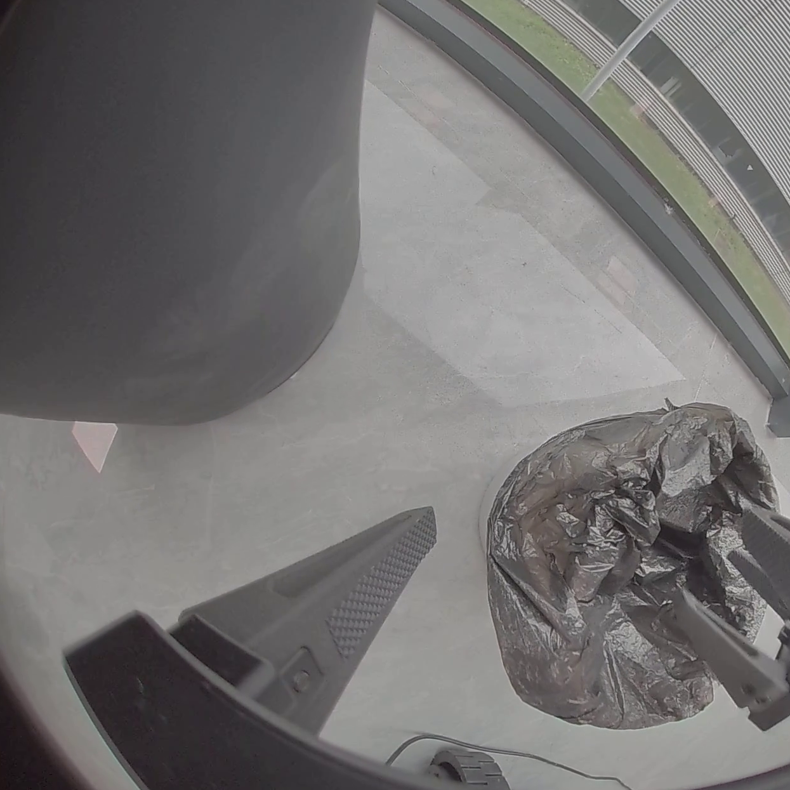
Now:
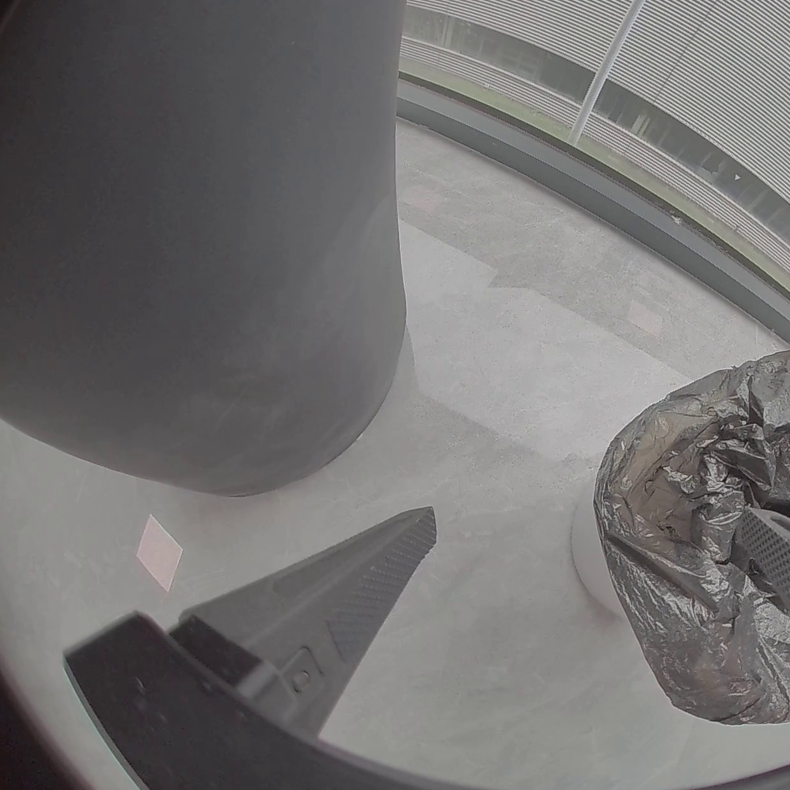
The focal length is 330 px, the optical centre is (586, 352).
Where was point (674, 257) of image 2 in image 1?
[655, 246]
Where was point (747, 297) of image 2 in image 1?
[714, 305]
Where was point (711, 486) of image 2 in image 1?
[592, 537]
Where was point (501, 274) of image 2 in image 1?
[470, 226]
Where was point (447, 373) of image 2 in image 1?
[390, 323]
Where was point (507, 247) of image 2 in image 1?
[484, 198]
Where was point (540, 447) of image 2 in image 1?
[469, 414]
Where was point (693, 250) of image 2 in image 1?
[675, 245]
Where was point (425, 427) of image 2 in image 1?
[359, 375]
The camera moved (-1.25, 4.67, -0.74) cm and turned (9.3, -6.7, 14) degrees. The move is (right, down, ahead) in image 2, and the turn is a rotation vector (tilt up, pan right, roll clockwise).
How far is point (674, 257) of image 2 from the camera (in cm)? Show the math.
Same point in image 1: (655, 246)
Lens distortion: small
With the camera's turn undone = (655, 246) rotated by (-9.3, 6.7, -14) degrees = (671, 282)
Shift in y = 282 - 257 = 25 px
Pixels from centre = 282 - 352 = -70 px
Depth = (focal length · move down - pixels from centre · move ahead) / shift = (330 · 4.67 - (-70) · (-0.74)) / 25 = (1541.1 - 51.8) / 25 = 1489.3 / 25 = 59.6 cm
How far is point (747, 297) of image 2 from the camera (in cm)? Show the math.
Same point in image 1: (714, 305)
Lens distortion: too large to triangulate
Estimated depth ≈ 61.2 cm
